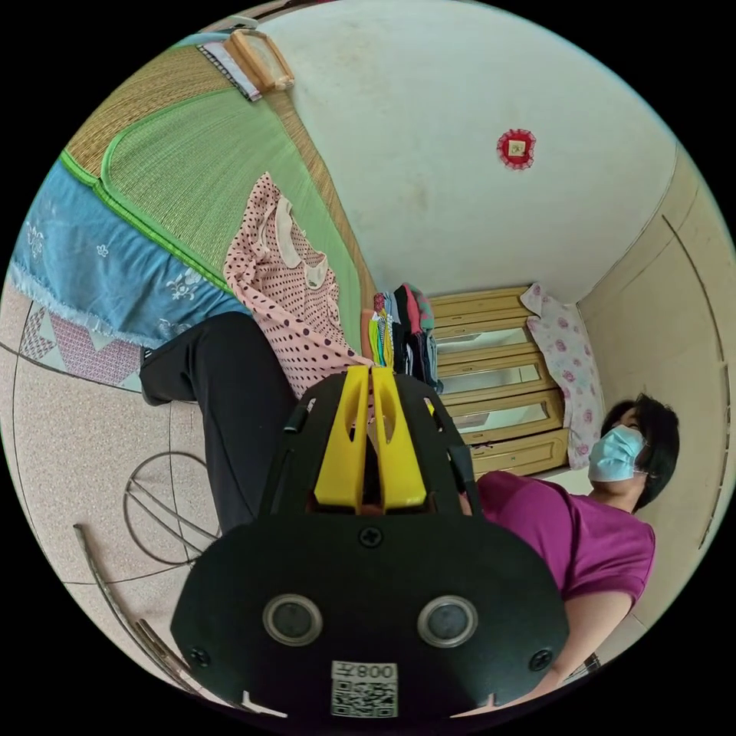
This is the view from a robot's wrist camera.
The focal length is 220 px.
Distance (point [198, 415], point [377, 330]) (m):
0.94
nearer to lens (point [377, 330] / point [536, 448]):
point [377, 330]
sensor-to-point [392, 229] distance (m):
1.30
3D distance between point [501, 459] and point [448, 291] (m):
1.72
depth to point [198, 415] (m):
0.69
which farther point [448, 291] or point [501, 459]:
point [448, 291]
